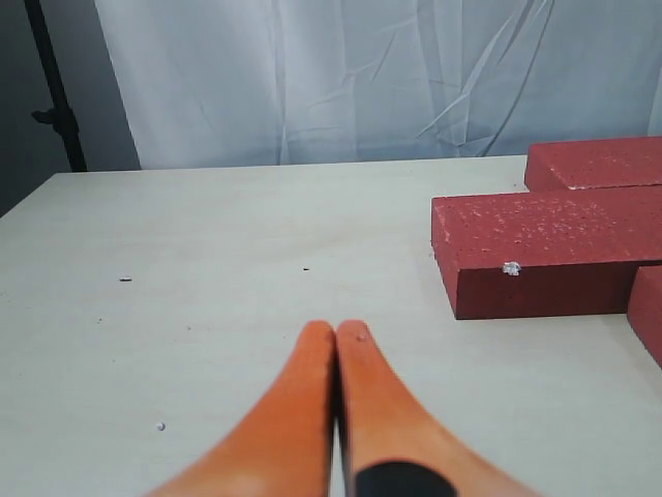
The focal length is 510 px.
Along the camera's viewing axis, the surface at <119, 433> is 33 cm out.
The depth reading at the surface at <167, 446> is 32 cm.
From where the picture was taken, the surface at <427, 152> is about 70 cm away.
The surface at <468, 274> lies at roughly 38 cm from the camera.
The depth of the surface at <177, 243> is 53 cm.
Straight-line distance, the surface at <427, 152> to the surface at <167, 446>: 51 cm.
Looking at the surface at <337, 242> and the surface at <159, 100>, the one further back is the surface at <159, 100>.
